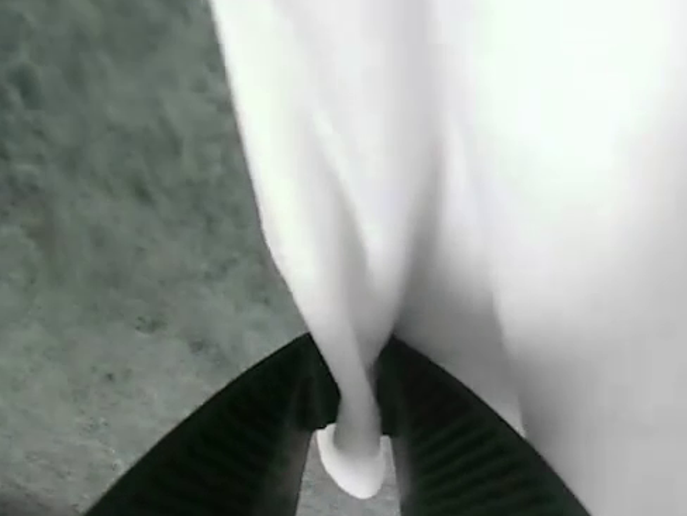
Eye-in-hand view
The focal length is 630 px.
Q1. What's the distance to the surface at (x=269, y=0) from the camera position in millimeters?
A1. 77 mm

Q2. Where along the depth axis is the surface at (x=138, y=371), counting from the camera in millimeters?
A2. 135 mm

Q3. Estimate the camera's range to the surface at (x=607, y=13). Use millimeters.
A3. 70 mm

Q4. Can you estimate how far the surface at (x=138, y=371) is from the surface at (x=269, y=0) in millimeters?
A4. 86 mm

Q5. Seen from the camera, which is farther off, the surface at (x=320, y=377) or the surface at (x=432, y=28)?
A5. The surface at (x=320, y=377)

